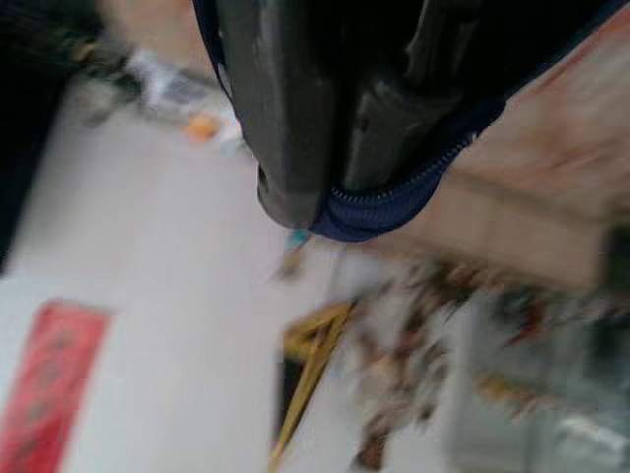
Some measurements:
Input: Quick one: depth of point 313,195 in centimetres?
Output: 7.3
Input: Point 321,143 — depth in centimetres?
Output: 6.2
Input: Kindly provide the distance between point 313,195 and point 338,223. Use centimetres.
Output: 1.0
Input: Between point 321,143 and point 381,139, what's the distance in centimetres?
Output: 0.9
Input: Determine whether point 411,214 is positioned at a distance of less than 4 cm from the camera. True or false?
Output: false
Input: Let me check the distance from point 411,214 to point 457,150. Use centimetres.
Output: 1.6
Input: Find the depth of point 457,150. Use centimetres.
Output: 6.7
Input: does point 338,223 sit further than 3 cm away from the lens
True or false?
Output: true
